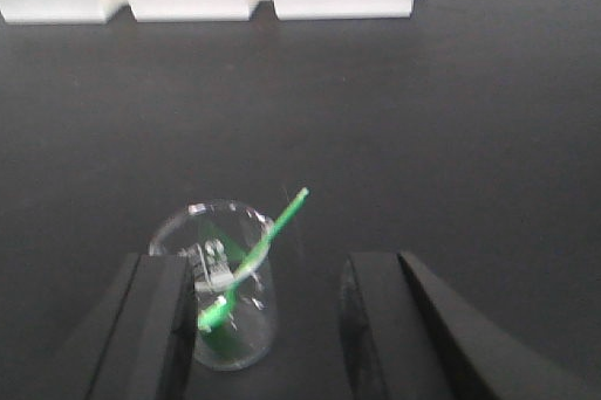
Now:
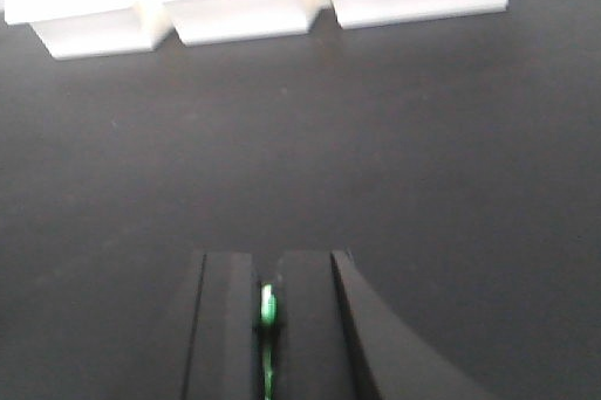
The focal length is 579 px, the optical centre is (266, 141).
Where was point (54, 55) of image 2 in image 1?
[6, 19]
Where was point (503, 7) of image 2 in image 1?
[408, 14]
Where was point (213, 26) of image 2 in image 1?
[165, 6]
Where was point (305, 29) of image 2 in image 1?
[246, 17]
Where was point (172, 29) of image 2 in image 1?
[126, 6]
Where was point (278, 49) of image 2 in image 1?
[222, 32]
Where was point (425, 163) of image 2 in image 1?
[341, 127]
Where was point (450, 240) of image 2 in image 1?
[355, 179]
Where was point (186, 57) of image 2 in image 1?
[138, 32]
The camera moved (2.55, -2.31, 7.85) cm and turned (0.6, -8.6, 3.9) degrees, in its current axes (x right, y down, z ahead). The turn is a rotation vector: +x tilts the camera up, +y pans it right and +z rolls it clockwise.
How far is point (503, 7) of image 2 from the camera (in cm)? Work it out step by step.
Match in image 1: (408, 14)
Lens distortion: small
With the camera's turn undone = (408, 14) rotated by (-0.6, 8.6, -3.9) degrees = (494, 1)
Shift in x = 494 − 503 = -9 px, too small to triangulate
Estimated depth ≈ 42.9 cm
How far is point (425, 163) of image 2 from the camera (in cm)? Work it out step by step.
Match in image 1: (341, 127)
Lens distortion: small
With the camera's turn undone = (341, 127) rotated by (-0.6, 8.6, -3.9) degrees = (431, 124)
Shift in y = 124 − 163 = -39 px
Pixels from centre = 124 − 141 = -17 px
Depth = (focal length × move down − pixels from centre × move ahead) ÷ shift = (579 × (-2.31) − (-17) × 7.85) ÷ (-39) = (-1337.49 − (-133.45)) ÷ (-39) = -1204.04 ÷ (-39) = 30.9 cm
